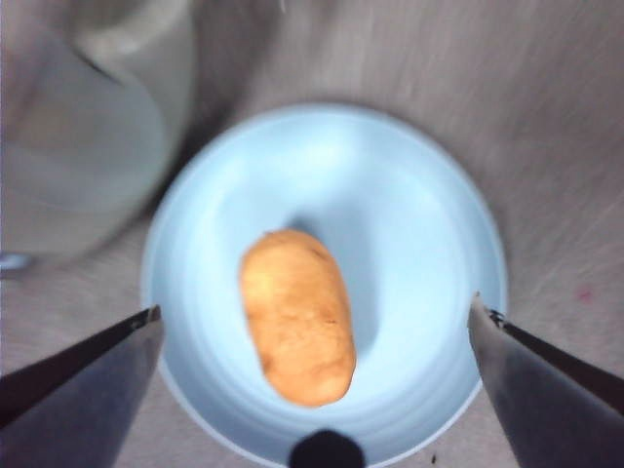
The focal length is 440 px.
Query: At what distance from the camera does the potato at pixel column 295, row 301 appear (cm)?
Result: 20.9
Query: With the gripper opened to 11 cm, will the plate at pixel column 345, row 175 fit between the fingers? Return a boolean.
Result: False
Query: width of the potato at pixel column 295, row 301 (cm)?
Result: 5.0
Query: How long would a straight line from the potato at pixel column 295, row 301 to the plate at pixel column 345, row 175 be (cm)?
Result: 9.0
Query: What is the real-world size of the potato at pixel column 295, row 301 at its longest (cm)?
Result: 8.9
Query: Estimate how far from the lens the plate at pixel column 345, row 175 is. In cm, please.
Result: 26.2
